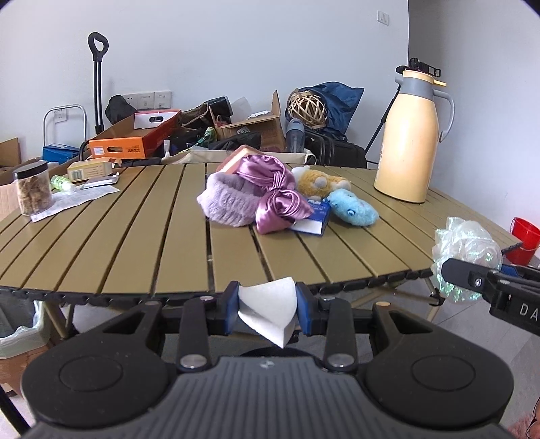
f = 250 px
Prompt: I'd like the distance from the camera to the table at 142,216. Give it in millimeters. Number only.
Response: 370

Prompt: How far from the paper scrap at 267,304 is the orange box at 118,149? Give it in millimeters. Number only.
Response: 767

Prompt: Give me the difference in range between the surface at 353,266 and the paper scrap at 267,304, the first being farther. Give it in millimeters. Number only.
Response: 159

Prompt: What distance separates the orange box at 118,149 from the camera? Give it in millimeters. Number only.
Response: 666

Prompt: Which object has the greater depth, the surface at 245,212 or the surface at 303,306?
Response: surface at 245,212

